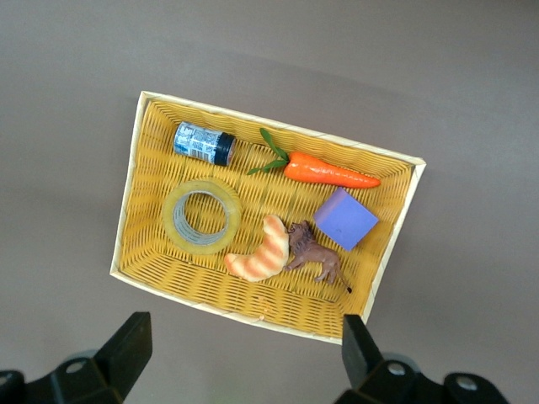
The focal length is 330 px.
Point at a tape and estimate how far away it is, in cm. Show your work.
Pixel: (194, 241)
Edge pixels: (162, 216), (240, 216)
Size in pixels = 240 - 162 = 78 px
Physical size ≈ 11.2 cm
Depth = focal length * physical size / size in pixels = 330 * 11.2 / 78 = 47.4 cm
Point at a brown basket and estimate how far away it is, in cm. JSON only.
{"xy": [287, 303], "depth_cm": 51.5}
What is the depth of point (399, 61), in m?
0.463
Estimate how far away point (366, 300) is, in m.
0.464
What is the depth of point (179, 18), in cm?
47.2
